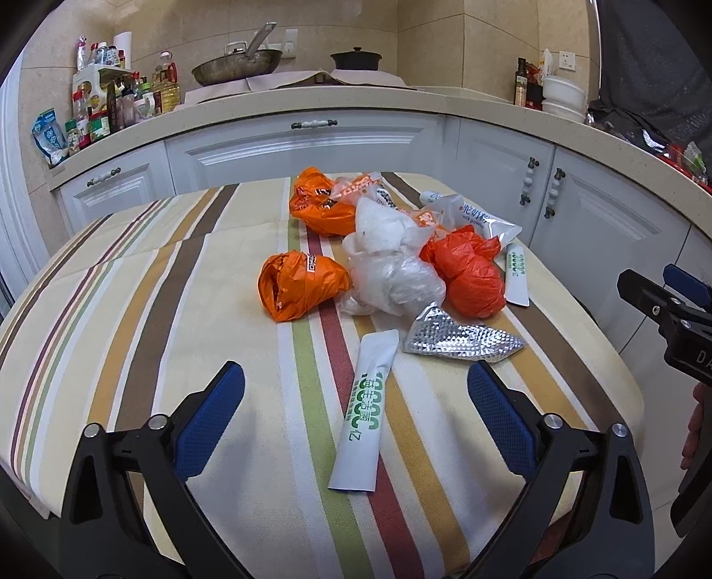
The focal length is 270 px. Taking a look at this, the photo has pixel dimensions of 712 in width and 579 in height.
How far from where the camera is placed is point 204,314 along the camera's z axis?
183 millimetres

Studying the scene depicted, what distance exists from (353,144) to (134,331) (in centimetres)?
69.2

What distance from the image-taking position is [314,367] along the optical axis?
0.153 metres

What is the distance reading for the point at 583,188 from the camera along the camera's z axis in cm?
38.6

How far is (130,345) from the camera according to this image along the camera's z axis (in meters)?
0.152

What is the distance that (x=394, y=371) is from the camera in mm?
151

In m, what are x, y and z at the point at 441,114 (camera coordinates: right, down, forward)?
(0.257, -0.530, 0.691)

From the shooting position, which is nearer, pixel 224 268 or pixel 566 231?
pixel 224 268

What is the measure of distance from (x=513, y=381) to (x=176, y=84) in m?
1.152

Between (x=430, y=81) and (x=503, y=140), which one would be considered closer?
(x=503, y=140)

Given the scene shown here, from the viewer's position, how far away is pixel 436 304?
0.151 m

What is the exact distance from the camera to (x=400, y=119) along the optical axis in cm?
67.2

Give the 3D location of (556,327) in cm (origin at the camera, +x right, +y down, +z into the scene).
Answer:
(15.6, 3.1, 17.2)

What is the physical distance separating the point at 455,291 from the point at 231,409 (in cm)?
14.7

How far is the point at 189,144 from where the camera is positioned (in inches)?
20.50

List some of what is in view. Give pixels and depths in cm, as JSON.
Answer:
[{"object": "crumpled foil wrapper", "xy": [459, 341], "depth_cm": 15.1}, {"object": "striped tablecloth", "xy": [134, 312], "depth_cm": 18.0}, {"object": "white pouch", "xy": [476, 218], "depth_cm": 25.8}, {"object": "red bag", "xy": [472, 276], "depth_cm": 16.2}]

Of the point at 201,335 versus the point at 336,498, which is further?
the point at 201,335

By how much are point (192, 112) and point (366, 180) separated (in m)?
0.555
